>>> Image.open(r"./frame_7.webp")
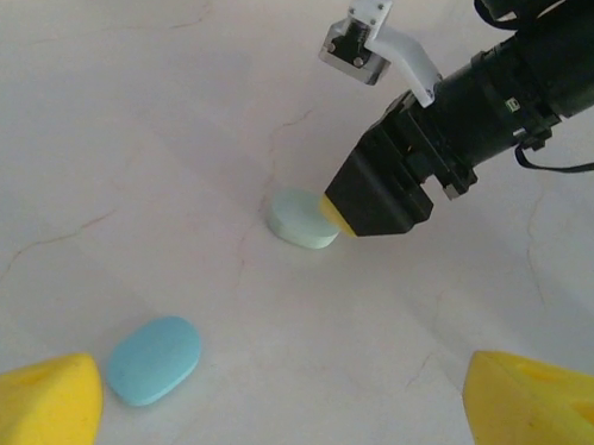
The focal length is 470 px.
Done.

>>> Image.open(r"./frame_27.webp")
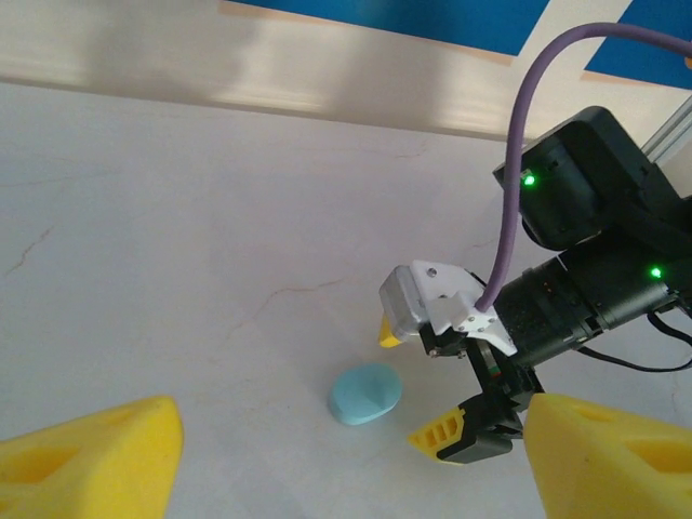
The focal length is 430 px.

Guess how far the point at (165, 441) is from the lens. 86 mm
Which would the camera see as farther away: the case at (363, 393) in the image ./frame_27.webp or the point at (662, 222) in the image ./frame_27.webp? the case at (363, 393) in the image ./frame_27.webp
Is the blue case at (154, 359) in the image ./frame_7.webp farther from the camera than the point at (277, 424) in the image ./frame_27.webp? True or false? false
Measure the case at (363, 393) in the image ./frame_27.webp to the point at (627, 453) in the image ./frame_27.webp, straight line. 283 mm
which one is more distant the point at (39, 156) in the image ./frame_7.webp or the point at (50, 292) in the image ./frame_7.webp the point at (39, 156) in the image ./frame_7.webp
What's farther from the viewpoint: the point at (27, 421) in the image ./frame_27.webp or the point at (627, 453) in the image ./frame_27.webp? the point at (27, 421) in the image ./frame_27.webp
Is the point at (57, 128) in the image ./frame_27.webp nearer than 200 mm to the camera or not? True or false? false
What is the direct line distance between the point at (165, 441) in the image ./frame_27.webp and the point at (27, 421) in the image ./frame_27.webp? 277 mm
